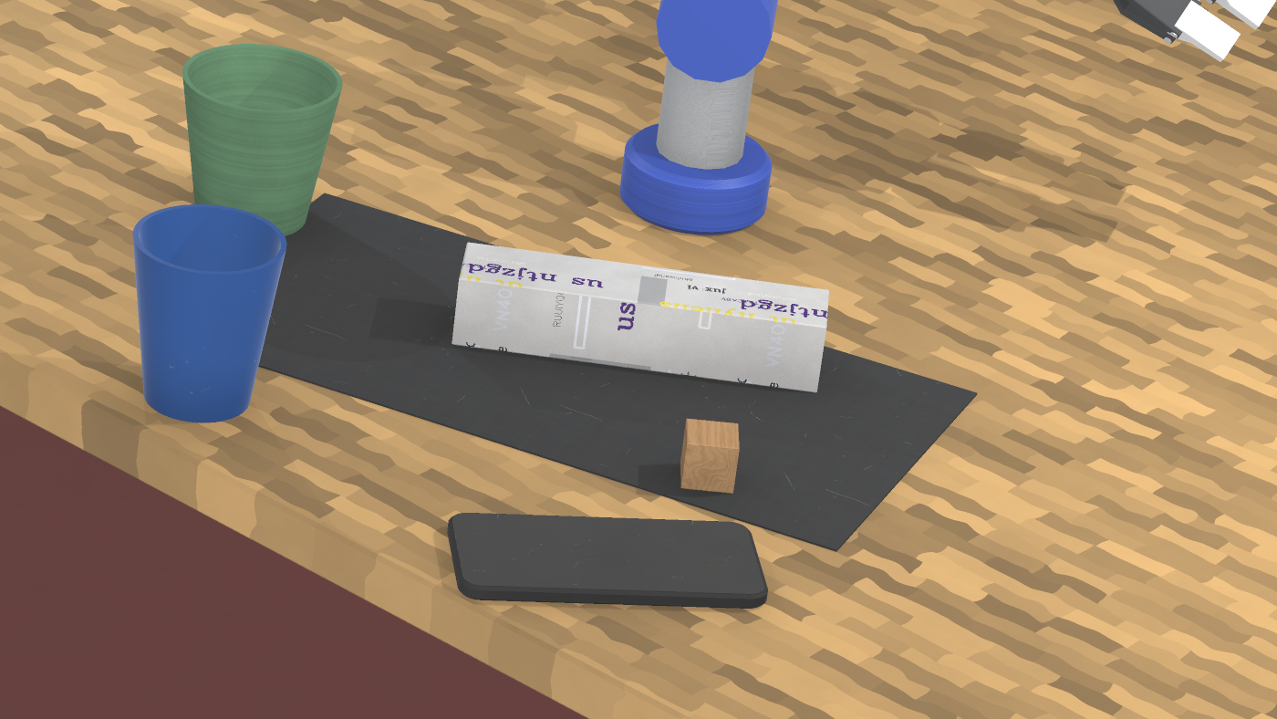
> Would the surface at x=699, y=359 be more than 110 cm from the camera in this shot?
Yes.
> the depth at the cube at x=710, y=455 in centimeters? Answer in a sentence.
The z-distance from the camera to the cube at x=710, y=455 is 250 cm.
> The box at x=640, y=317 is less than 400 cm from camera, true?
Yes.
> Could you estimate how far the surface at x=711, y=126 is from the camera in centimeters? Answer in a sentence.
The distance between the lens and the surface at x=711, y=126 is 276 cm.
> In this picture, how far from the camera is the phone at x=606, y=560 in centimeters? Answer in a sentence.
The phone at x=606, y=560 appears at a camera distance of 243 cm.
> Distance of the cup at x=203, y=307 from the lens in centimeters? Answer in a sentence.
In camera coordinates, the cup at x=203, y=307 has a depth of 248 cm.
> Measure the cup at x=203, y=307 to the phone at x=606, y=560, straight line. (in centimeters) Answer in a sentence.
The phone at x=606, y=560 lies at a distance from the cup at x=203, y=307 of about 25 cm.
